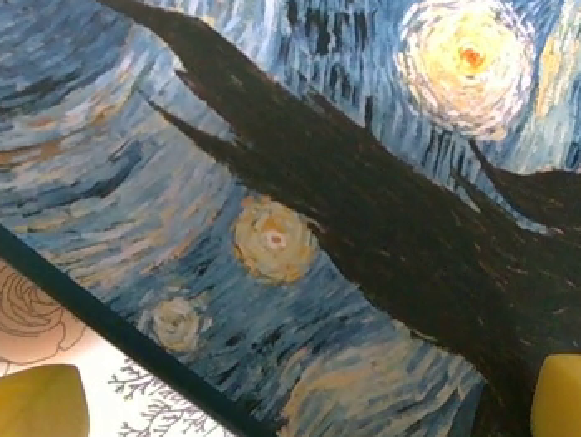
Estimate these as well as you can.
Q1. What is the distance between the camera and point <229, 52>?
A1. 9.3 cm

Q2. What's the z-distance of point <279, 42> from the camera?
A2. 9.5 cm

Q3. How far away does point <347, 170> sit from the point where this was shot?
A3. 9.7 cm

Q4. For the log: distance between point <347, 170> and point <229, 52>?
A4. 2.5 cm

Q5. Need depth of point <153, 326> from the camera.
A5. 9.0 cm

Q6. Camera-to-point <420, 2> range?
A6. 10.1 cm

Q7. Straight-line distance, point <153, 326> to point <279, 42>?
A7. 4.5 cm

